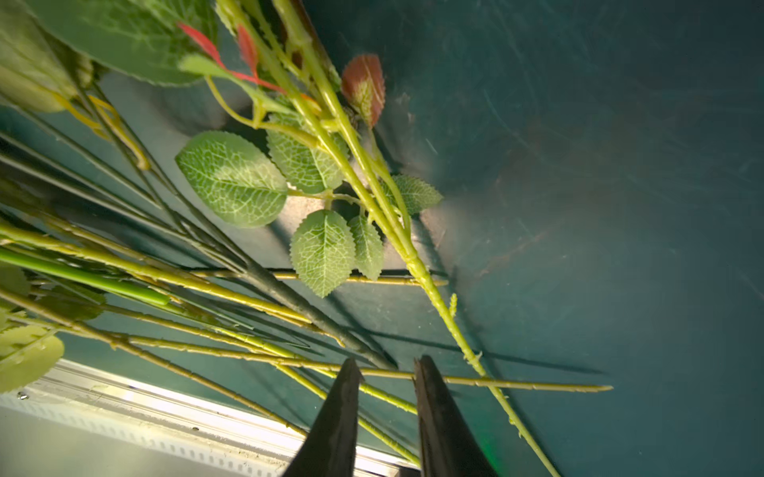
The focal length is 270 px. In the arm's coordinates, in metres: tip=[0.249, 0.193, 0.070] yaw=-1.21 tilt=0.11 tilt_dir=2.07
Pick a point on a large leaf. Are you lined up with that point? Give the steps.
Large leaf: at (237, 181)
Going straight down, the gripper lands at: (393, 276)
Gap right in the picture: about -0.064 m
Gap up in the picture: about 0.055 m
Picture right, in the arm's axes = (cos(yaw), sin(yaw)) = (cos(-1.21), sin(-1.21)) = (0.353, -0.936)
Picture up, in the arm's axes = (-sin(yaw), cos(yaw)) = (0.936, 0.353)
Move = gap right * picture right + gap up * picture up = -0.064 * (0.353, -0.936) + 0.055 * (0.936, 0.353) = (0.029, 0.079) m
New position = tip + move = (0.249, 0.193) + (0.029, 0.079) = (0.278, 0.272) m
Distance to move = sqrt(0.029^2 + 0.079^2) = 0.084 m
Lined up (within 0.02 m)? 0.084 >= 0.02, so no
